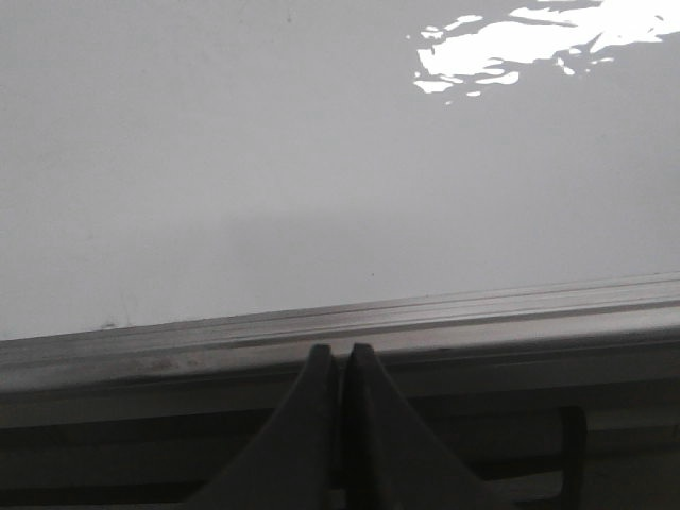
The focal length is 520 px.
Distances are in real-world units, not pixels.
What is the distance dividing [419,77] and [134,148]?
0.114 metres

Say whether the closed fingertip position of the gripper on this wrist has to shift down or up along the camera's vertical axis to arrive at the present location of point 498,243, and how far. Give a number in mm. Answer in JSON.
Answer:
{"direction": "up", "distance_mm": 30}

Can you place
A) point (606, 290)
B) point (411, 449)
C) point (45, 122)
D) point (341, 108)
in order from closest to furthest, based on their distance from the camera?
point (411, 449), point (606, 290), point (341, 108), point (45, 122)

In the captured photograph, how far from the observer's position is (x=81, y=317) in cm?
20.3

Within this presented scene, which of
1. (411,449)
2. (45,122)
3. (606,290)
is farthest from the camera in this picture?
(45,122)

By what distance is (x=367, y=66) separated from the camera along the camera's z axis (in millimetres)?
196

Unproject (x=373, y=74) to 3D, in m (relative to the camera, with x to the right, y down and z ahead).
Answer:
(0.012, -0.059, 0.195)

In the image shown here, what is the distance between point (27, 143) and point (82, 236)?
0.048 m

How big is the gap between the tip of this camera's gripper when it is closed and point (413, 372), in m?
0.064

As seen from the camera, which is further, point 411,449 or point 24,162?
point 24,162

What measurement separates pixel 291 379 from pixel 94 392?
0.231 ft

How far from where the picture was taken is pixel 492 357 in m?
0.169

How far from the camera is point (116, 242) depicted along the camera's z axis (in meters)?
0.204

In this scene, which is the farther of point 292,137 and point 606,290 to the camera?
point 292,137

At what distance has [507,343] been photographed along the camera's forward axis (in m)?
0.170

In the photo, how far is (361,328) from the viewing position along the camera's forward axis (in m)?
0.182

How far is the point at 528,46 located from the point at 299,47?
8.4cm

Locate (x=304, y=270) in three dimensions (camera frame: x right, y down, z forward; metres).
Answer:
(-0.013, 0.013, 0.191)

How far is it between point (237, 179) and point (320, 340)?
0.069 metres

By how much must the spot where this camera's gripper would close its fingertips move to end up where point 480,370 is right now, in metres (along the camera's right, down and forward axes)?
(0.046, 0.011, 0.053)

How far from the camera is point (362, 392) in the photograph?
0.090 meters

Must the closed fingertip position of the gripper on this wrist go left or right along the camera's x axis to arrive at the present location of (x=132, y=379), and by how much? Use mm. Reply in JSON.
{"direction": "left", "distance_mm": 73}

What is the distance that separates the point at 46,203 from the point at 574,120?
0.662 ft

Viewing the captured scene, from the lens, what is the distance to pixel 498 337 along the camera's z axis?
0.171 meters

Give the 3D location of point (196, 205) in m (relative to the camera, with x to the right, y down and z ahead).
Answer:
(-0.055, -0.011, 0.201)

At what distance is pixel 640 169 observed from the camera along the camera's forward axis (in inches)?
6.85
